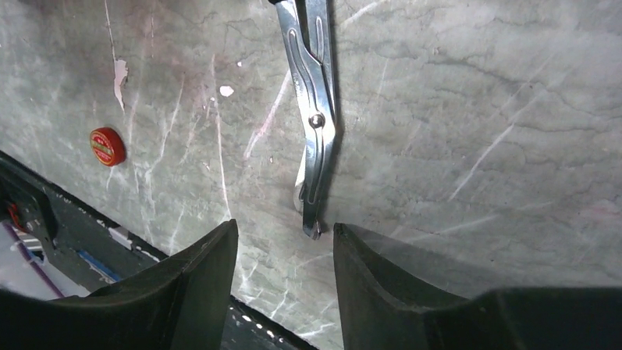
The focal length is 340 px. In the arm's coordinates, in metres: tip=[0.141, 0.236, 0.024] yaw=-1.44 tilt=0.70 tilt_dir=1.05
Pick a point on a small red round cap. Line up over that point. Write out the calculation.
Small red round cap: pixel (108, 148)
Where the gripper would land: (300, 216)
Error right in the image ≈ -0.143 m
Error up in the image ≈ 0.008 m
Image right, in the arm's axes = (cos(yaw), sin(yaw)) = (cos(-1.44), sin(-1.44)) = (0.130, -0.991)
Image up, in the arm's axes = (-sin(yaw), cos(yaw)) = (0.991, 0.130)
Move = error right · image right + error up · image up = -0.143 · (0.130, -0.991) + 0.008 · (0.991, 0.130) = (-0.011, 0.143) m
New position = tip + move = (0.141, 0.236) + (-0.011, 0.143) = (0.130, 0.379) m
Length of the move = √((-0.011)² + 0.143²) = 0.143 m
Already lined up (within 0.02 m)? 0.143 ≥ 0.02, so no
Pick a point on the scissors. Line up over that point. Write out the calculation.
Scissors: pixel (306, 30)
Where the gripper would land: (300, 216)
Error right in the image ≈ 0.001 m
Error up in the image ≈ 0.079 m
Image right, in the arm's axes = (cos(yaw), sin(yaw)) = (cos(-1.44), sin(-1.44)) = (0.130, -0.991)
Image up, in the arm's axes = (-sin(yaw), cos(yaw)) = (0.991, 0.130)
Move = error right · image right + error up · image up = 0.001 · (0.130, -0.991) + 0.079 · (0.991, 0.130) = (0.078, 0.009) m
New position = tip + move = (0.141, 0.236) + (0.078, 0.009) = (0.219, 0.245) m
Length of the move = √(0.078² + 0.009²) = 0.079 m
Already lined up (within 0.02 m)? 0.079 ≥ 0.02, so no
